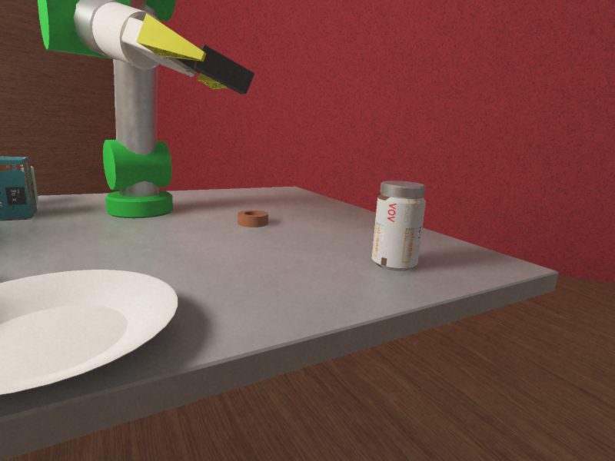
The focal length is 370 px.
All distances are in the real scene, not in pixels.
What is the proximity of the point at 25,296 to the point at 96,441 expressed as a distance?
1.050 m

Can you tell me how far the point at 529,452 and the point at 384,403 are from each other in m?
0.455

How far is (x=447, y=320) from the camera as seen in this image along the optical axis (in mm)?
402

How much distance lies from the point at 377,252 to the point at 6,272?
43.2 cm

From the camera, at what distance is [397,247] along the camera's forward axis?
460mm

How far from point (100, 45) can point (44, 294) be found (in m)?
0.316

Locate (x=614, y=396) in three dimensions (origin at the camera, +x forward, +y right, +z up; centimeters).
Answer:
(142.5, 118.3, -64.1)

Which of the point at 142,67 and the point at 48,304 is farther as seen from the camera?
the point at 142,67

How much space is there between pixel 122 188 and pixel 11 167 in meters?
0.164

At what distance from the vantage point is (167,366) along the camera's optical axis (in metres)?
0.266

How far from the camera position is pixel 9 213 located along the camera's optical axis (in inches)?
24.25

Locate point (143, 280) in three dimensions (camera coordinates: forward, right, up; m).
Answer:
(0.359, -0.159, -0.049)

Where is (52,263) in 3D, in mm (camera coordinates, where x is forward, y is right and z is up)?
(443, -305, -40)

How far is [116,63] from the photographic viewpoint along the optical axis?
0.601 m

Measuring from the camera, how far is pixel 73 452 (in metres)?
1.079

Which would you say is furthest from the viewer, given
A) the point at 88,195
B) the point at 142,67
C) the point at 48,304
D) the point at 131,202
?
the point at 88,195

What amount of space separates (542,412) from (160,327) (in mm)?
1529

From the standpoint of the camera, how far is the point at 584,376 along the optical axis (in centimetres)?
153.8

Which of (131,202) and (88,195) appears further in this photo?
(88,195)

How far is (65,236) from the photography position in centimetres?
55.0

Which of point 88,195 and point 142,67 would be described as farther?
point 88,195

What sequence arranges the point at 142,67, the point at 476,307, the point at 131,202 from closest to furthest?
the point at 476,307 < the point at 142,67 < the point at 131,202

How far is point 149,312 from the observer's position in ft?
1.038
